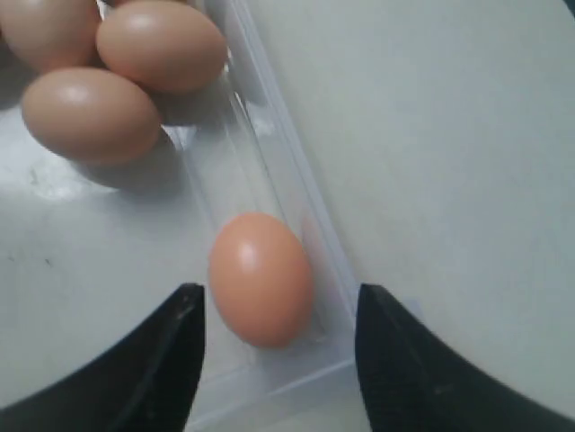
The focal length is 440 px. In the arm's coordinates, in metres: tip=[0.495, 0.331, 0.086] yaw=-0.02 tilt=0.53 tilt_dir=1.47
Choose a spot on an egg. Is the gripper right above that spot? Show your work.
Egg: at (91, 116)
Where the gripper would land: (276, 304)
Error right in the image ≈ -0.075 m
Error up in the image ≈ 0.073 m
Image right, in the arm's axes = (cos(yaw), sin(yaw)) = (cos(-0.02), sin(-0.02)) = (1.000, -0.020)
Image up, in the arm's axes = (-sin(yaw), cos(yaw)) = (0.020, 1.000)
Move = error right × image right + error up × image up = -0.075 × (1.000, -0.020) + 0.073 × (0.020, 1.000) = (-0.074, 0.074) m
New position = tip + move = (0.495, 0.331) + (-0.074, 0.074) = (0.421, 0.405) m
Length of the move = √((-0.074)² + 0.074²) = 0.105 m
Lined up (within 0.02 m)? 0.105 ≥ 0.02, so no
